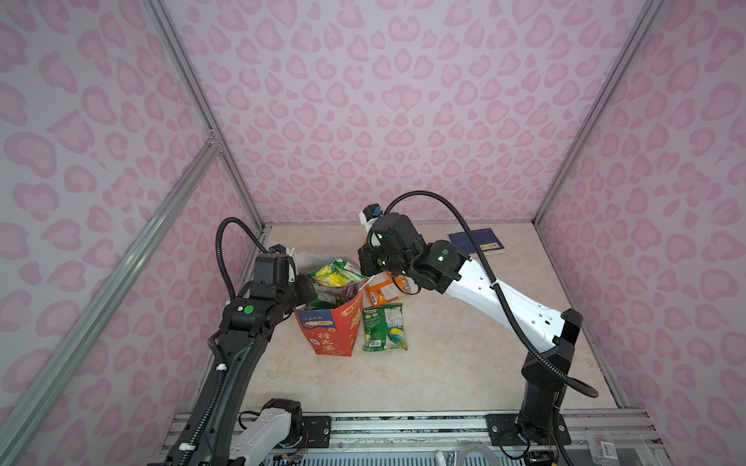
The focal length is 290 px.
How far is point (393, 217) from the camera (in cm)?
52.5
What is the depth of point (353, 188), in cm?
113.1
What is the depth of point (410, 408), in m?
0.787
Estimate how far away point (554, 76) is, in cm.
84.4
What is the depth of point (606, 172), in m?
0.902
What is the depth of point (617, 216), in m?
0.867
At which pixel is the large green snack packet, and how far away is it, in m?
(383, 325), 0.900 m
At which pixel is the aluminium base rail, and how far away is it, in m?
(413, 426), 0.762 m
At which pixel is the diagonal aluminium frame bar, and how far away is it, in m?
(110, 288), 0.567 m
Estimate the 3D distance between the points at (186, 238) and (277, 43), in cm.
59.2
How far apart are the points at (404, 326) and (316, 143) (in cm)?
67.7
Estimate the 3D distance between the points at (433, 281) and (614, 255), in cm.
73.7
